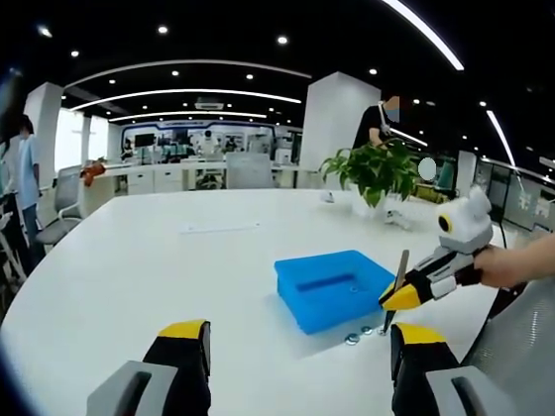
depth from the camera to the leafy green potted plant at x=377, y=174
approximately 63.2 centimetres
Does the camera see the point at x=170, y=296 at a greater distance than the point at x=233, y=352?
yes
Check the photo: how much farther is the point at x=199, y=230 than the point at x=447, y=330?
approximately 35.4 centimetres
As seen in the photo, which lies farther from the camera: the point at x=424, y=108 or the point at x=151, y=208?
the point at x=424, y=108
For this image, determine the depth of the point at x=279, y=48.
approximately 255.3 centimetres
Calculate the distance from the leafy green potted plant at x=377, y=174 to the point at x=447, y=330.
approximately 52.9 centimetres
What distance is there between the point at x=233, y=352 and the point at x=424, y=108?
approximately 475.1 centimetres
